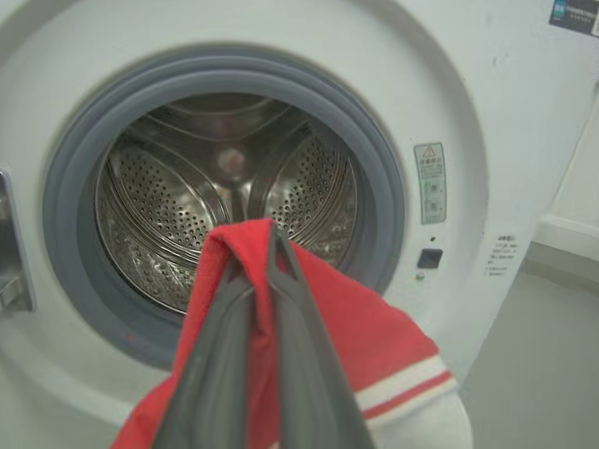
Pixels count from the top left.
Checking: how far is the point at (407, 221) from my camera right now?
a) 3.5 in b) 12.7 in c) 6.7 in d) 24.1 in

b

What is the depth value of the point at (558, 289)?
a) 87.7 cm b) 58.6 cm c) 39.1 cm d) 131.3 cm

d

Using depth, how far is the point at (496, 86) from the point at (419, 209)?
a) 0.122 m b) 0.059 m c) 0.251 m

a

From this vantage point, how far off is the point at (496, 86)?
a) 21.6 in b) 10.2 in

b

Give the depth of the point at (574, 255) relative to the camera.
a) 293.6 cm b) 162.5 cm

b

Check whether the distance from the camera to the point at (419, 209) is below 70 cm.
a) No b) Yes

b

